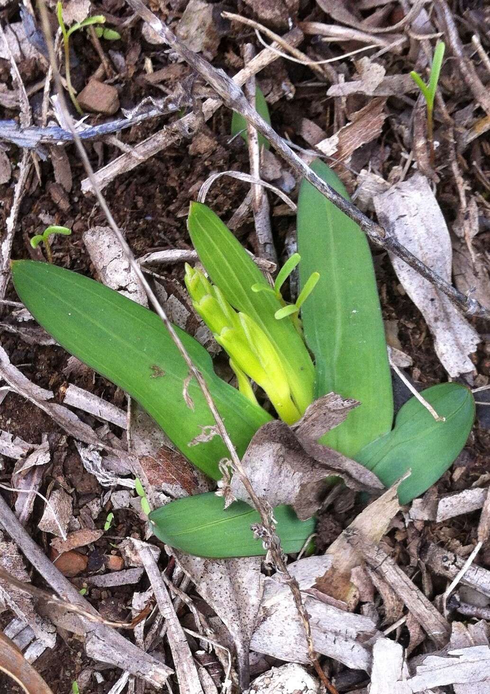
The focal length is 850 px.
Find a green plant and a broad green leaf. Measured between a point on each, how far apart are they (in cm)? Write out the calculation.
Green plant: at (258, 359), depth ≈ 23.5 cm
Broad green leaf: at (343, 316), depth ≈ 23.9 cm
Offset across the image ≈ 2.7 cm
Depth offset = 23.9 - 23.5 = 0.4 cm
Total distance = √(offset across the image² + depth offset²) = √(2.7² + 0.4²) = 2.7 cm
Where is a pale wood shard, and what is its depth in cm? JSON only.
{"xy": [183, 123], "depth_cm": 25.8}
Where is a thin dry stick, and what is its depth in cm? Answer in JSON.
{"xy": [254, 171], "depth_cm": 25.5}
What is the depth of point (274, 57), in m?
0.26
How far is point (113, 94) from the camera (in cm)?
26.8
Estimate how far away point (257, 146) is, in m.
0.26
